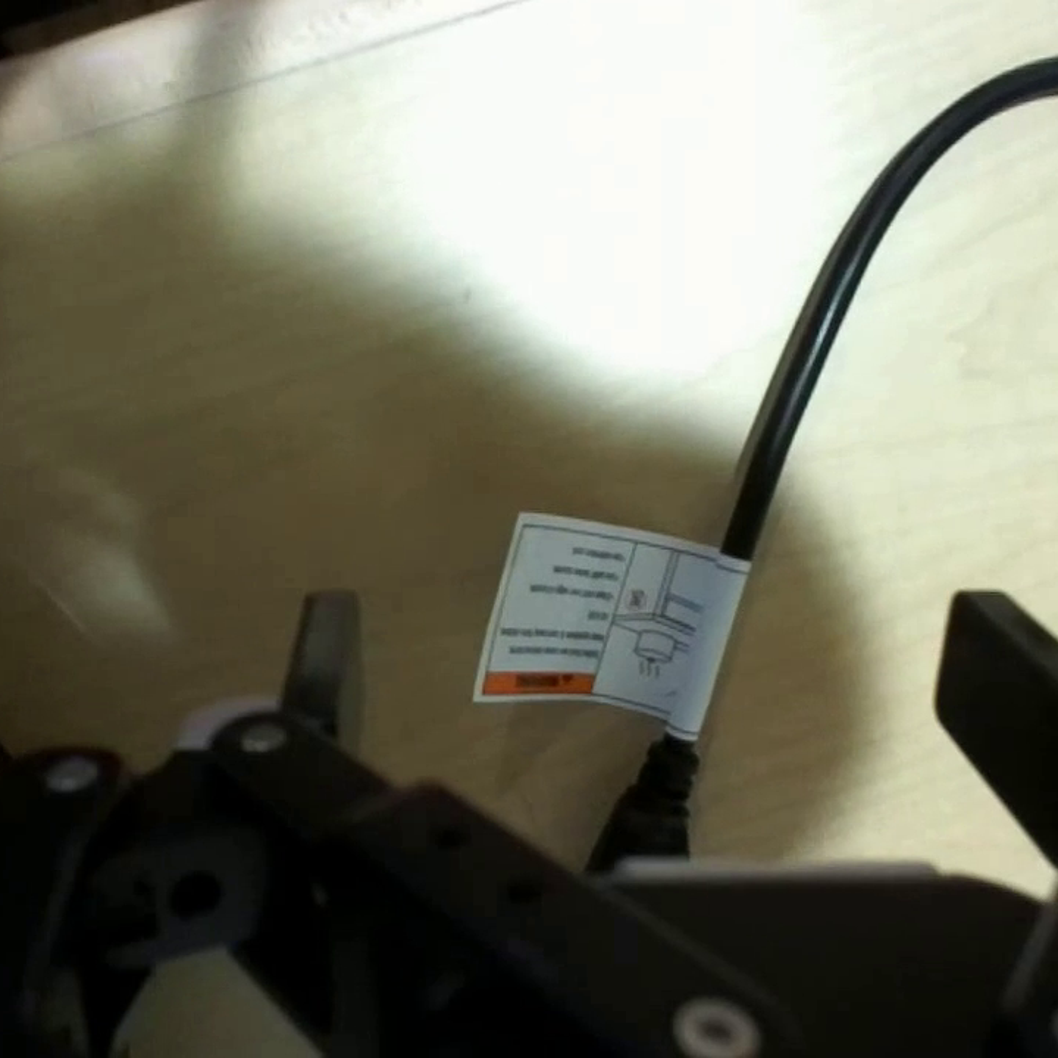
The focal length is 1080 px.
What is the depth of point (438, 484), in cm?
26.7
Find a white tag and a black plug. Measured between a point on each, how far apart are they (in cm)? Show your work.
White tag: at (616, 600), depth ≈ 26.7 cm
Black plug: at (648, 825), depth ≈ 26.0 cm
Gap in the image plane ≈ 5.4 cm
Depth gap = 26.7 − 26.0 = 0.7 cm
Distance = √(gap in the image plane² + depth gap²) = √(5.4² + 0.7²) = 5.4 cm
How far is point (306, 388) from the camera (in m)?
0.26
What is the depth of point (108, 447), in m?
0.27
